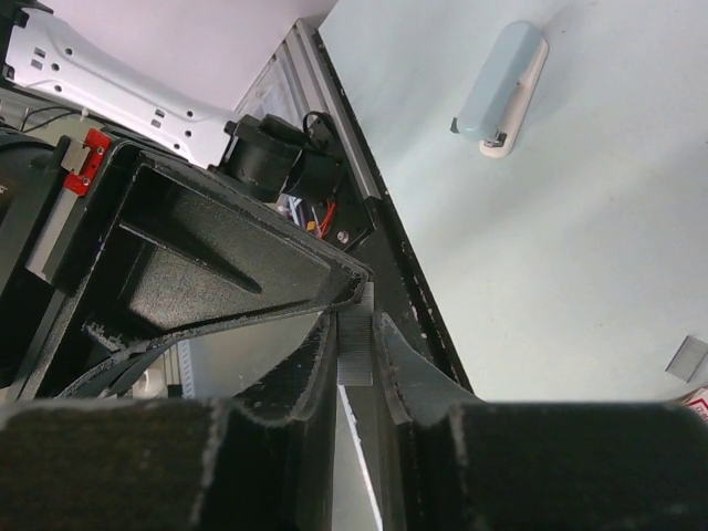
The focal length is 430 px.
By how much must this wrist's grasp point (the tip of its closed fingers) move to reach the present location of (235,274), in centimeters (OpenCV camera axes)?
(-4.1, -1.5, -0.1)

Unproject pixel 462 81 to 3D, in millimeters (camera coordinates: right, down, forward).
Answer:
(105, -190, 436)

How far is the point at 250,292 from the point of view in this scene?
149 mm

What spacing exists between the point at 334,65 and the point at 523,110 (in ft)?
1.07

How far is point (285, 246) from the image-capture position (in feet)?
0.48

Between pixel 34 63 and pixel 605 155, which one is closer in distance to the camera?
pixel 605 155

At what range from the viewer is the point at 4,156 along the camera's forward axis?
159 millimetres

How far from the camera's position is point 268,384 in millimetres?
83

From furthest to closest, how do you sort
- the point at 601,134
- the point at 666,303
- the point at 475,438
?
the point at 601,134 > the point at 666,303 > the point at 475,438

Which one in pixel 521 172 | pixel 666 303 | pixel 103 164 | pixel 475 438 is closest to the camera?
pixel 475 438

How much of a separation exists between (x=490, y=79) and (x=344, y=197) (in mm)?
223

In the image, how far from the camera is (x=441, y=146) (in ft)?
1.45

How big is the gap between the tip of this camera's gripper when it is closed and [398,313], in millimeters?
297

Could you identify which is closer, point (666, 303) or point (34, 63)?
point (666, 303)

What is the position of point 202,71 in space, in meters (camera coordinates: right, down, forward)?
(-0.248, -0.314, 0.682)

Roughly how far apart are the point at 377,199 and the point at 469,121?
164mm

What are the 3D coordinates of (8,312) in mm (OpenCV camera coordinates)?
(-117, 15, 143)

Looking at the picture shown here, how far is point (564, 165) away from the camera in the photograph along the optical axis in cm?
34.9

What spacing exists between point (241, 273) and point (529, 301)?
10.75 inches

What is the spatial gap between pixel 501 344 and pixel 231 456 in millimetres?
358

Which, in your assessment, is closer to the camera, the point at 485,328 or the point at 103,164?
the point at 103,164

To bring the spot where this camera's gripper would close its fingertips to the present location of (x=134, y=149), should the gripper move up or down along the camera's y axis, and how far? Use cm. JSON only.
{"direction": "up", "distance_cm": 5.4}

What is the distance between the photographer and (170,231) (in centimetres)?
14.7

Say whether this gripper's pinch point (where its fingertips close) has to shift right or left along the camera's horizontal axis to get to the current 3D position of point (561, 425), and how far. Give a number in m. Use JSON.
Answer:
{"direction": "right", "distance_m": 0.017}

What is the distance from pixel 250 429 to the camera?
0.122 feet

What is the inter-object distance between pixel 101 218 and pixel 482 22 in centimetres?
42.4

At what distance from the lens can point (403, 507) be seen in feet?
0.19
